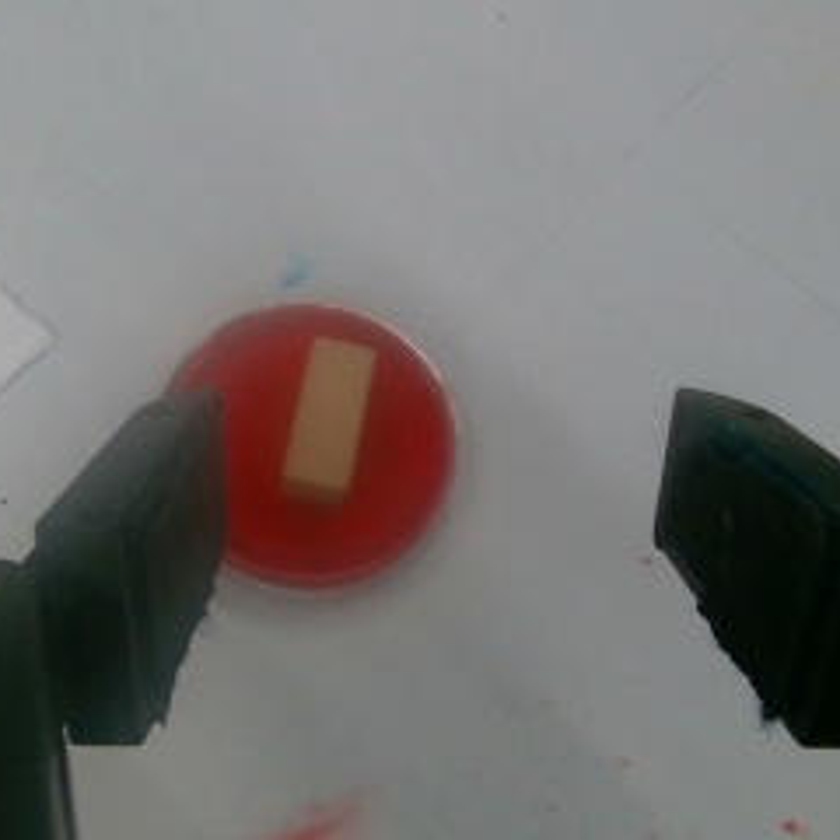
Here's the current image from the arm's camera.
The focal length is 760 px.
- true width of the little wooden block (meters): 0.015
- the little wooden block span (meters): 0.038
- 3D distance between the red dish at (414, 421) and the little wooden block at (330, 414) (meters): 0.034
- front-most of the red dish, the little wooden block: little wooden block
